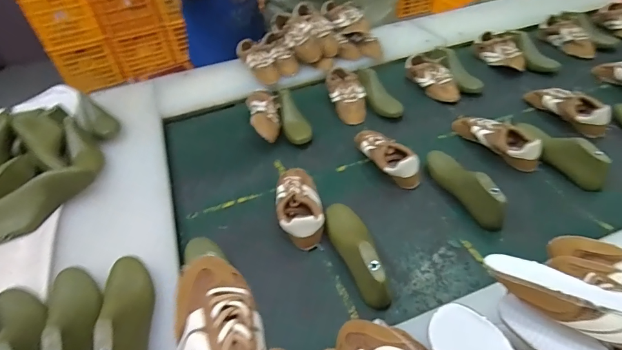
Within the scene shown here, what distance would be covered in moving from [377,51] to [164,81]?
2.376ft

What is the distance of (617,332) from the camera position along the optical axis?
39.6 cm

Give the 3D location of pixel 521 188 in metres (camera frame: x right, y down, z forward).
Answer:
(0.481, 0.032, 0.841)

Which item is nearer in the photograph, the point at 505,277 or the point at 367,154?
the point at 505,277

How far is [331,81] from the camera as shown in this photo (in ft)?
3.764

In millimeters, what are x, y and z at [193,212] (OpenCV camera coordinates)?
(-268, 85, 837)

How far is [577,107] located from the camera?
0.946 m

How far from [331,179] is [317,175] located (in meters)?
0.037

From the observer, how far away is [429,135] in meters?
1.002

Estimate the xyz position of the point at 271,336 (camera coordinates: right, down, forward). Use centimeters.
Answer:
(-6.8, 27.8, 63.4)

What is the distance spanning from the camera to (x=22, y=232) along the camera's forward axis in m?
0.753

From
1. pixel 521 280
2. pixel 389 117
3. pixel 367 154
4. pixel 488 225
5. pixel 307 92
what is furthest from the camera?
pixel 307 92

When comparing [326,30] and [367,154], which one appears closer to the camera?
[367,154]

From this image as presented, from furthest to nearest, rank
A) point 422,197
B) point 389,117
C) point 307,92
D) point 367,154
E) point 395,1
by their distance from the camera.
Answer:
point 395,1 → point 307,92 → point 389,117 → point 367,154 → point 422,197

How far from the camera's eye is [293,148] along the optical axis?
3.284ft

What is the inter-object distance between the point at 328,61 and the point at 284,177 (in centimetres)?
56.1

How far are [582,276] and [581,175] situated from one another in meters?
0.358

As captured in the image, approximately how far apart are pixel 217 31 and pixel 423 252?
113.6cm

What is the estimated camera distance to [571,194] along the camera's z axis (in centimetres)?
80.4

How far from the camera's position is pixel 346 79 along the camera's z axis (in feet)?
3.655

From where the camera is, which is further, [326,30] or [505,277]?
[326,30]

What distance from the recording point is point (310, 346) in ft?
2.021

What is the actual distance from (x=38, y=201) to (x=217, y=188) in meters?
0.364
